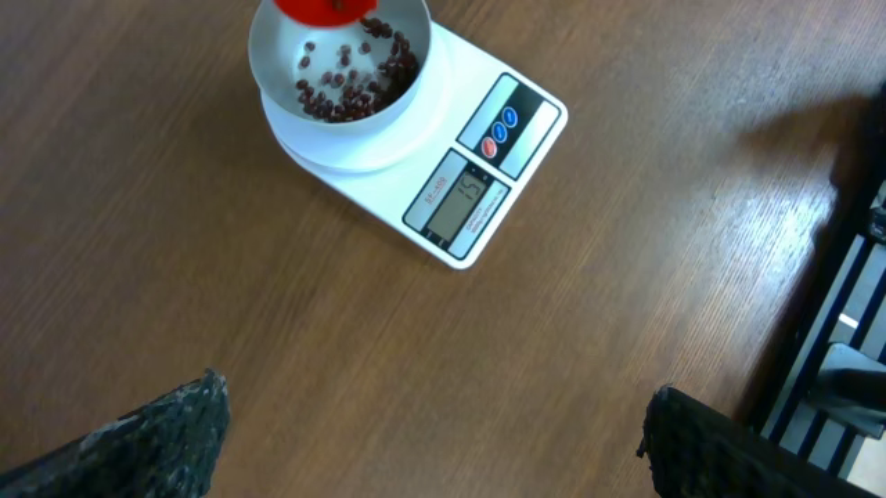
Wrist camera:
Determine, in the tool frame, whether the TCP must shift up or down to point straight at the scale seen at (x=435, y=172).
down

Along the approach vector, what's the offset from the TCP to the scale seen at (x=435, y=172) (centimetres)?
about 25.6 centimetres

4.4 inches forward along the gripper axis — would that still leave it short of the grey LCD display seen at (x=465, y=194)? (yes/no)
yes

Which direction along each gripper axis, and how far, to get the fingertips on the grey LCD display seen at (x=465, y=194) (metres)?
right by 0.016 metres, then down by 0.038 metres, then forward by 0.249 metres

